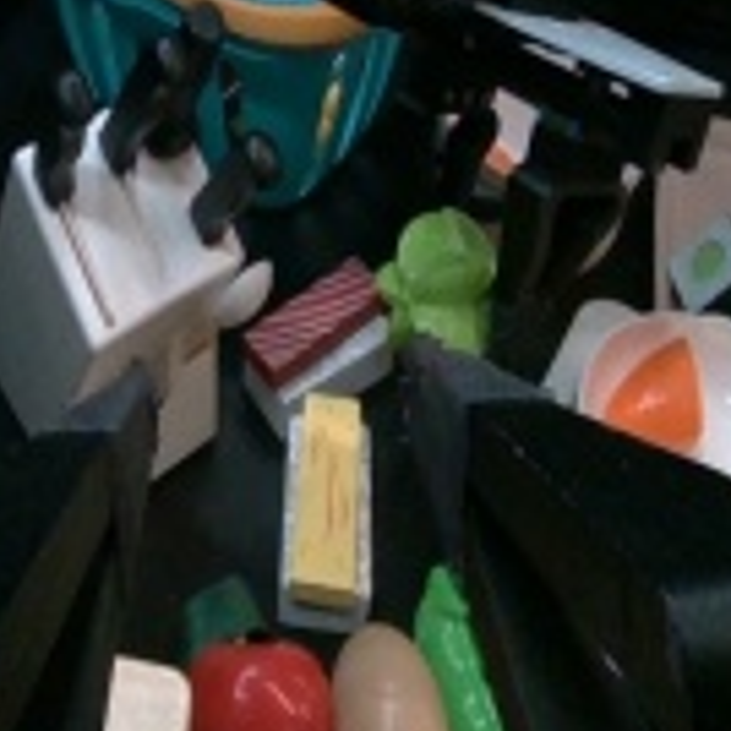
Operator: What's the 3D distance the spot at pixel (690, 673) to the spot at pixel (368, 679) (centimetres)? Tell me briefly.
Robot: The spot at pixel (690, 673) and the spot at pixel (368, 679) are 25.2 centimetres apart.
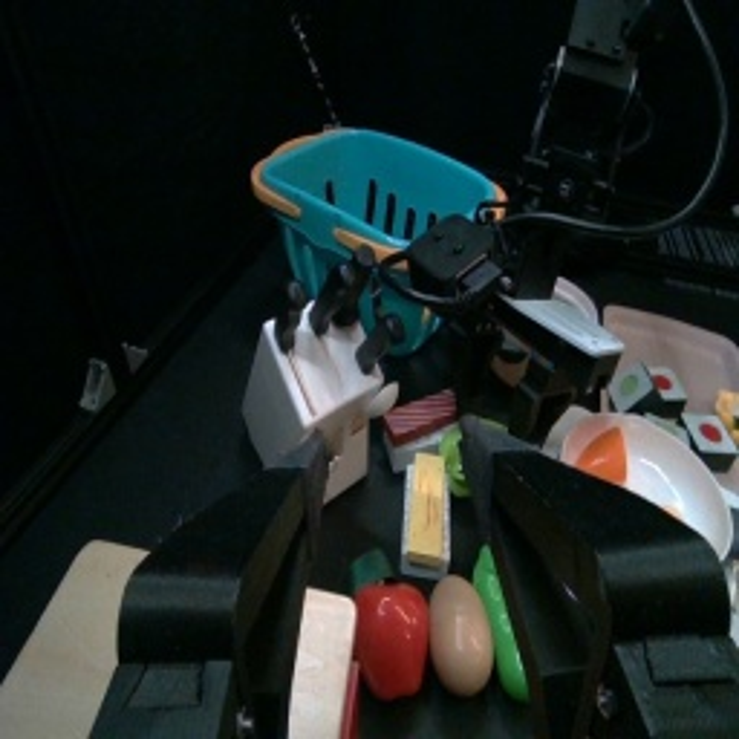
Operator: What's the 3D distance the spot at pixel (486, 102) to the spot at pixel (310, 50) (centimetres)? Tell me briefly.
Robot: The spot at pixel (486, 102) and the spot at pixel (310, 50) are 30.0 centimetres apart.
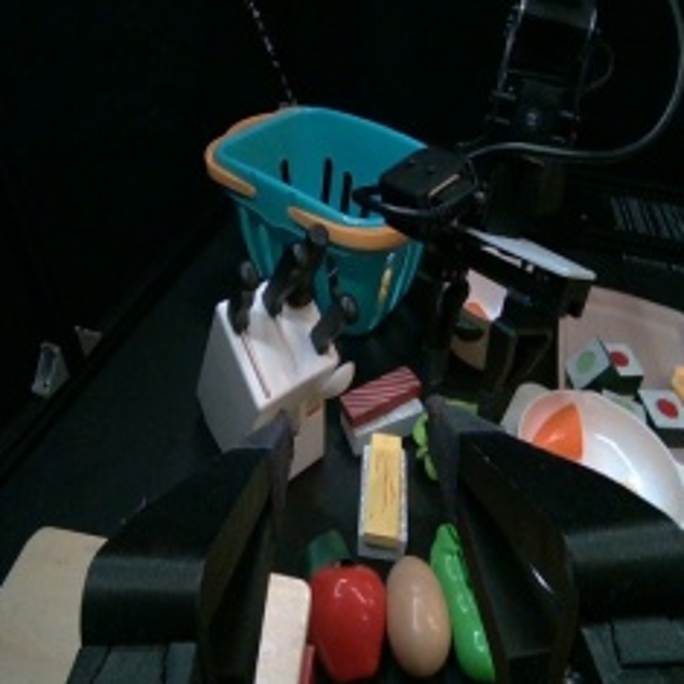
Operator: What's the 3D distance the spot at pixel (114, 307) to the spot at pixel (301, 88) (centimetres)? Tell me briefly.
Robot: The spot at pixel (114, 307) and the spot at pixel (301, 88) are 49.0 centimetres apart.
